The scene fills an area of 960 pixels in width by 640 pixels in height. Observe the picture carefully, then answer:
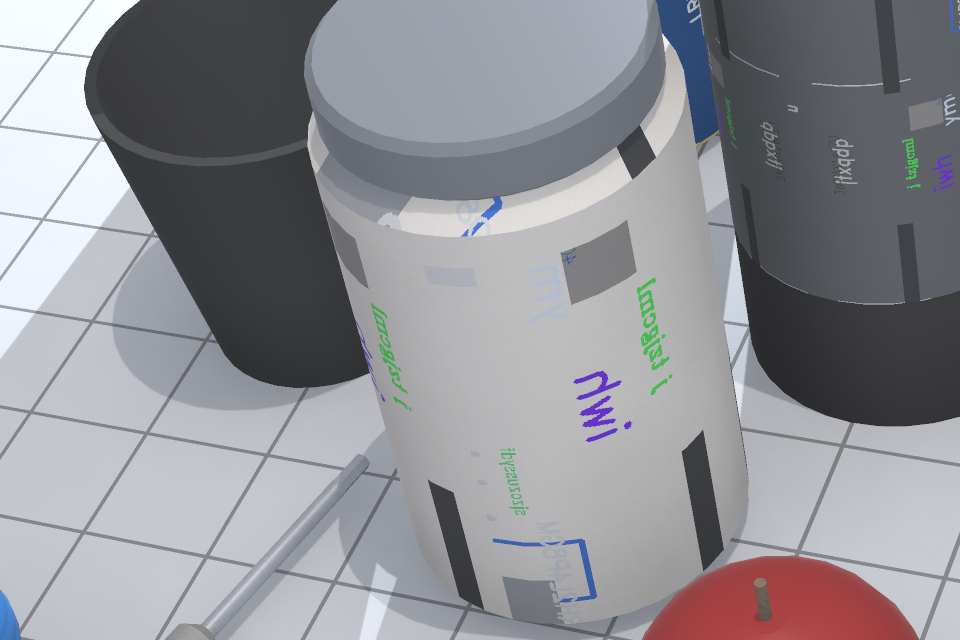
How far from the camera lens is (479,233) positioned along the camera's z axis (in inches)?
22.27

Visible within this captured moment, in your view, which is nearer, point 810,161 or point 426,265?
point 426,265

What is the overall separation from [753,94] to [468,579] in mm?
126

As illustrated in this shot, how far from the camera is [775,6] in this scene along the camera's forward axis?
0.60m

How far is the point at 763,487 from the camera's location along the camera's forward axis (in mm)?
673

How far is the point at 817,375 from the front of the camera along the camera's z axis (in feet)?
2.23

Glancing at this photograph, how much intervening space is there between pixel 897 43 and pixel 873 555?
0.402 ft

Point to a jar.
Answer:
(533, 293)

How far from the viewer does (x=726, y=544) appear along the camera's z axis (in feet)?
2.14

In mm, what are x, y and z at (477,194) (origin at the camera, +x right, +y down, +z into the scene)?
(0, -25, 562)

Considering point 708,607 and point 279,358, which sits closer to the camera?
point 708,607

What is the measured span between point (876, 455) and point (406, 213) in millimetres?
159

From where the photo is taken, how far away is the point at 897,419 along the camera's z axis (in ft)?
2.22

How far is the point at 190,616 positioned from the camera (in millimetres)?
675

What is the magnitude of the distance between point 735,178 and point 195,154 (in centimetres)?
15.2

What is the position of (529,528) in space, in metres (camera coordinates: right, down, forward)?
(0.011, 0.045, 0.624)

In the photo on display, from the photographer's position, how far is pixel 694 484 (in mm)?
632

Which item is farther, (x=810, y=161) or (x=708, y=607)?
(x=810, y=161)
